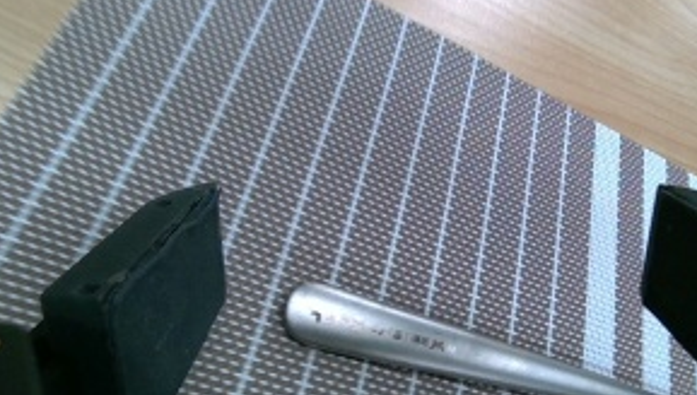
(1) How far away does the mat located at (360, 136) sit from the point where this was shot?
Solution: Roughly 6 inches
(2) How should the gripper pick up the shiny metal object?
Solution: Close the jaws across its narrow width and grip firmly, because the smooth metal could slip.
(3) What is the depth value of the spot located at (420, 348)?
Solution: Roughly 5 inches
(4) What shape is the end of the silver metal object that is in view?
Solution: The end in view is smooth and rounded.
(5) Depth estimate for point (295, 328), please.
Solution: Roughly 5 inches
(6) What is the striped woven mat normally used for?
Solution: Protecting a table under dishes and cutlery
